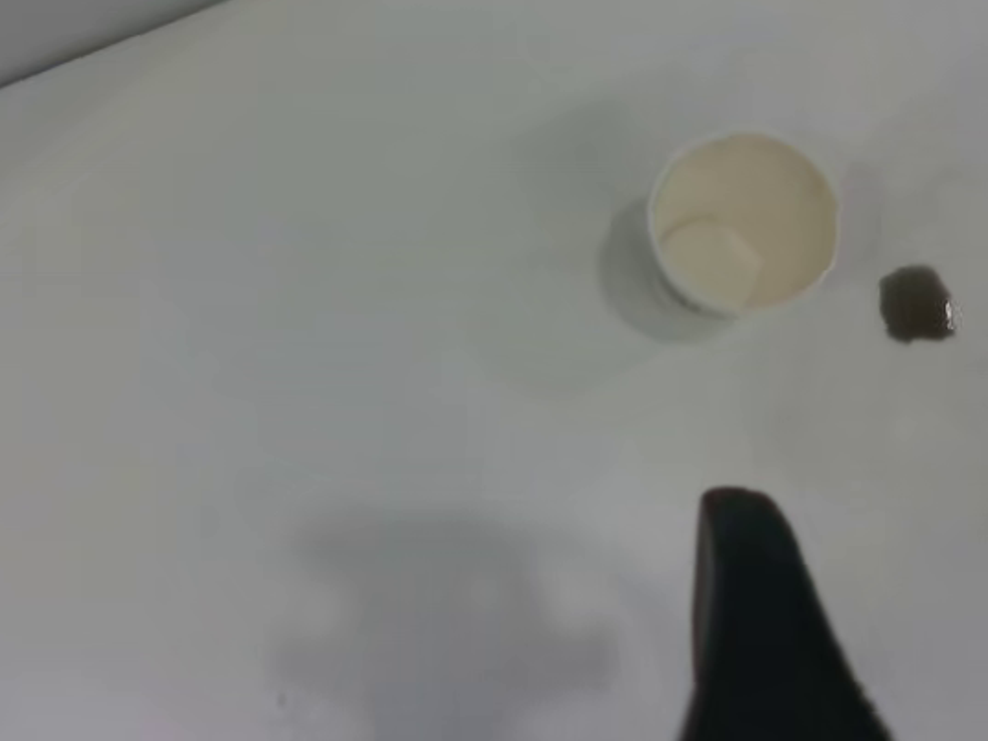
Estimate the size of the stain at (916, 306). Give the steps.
Real size ≈ 4.1 cm
Edge pixels: (912, 265), (920, 338)
Size in pixels = √((920 - 912)² + (338 - 265)²) = 73 px
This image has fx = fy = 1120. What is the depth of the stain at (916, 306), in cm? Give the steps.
Distance = focal length · real size / size in pixels = 1120 · 4.1 / 73 = 62.9 cm
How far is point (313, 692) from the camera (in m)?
0.594
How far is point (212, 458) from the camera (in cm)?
61.9
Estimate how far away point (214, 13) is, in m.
0.671
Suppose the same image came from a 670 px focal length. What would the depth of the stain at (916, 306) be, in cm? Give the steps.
Distance = focal length · real size / size in pixels = 670 · 4.1 / 73 = 37.6 cm
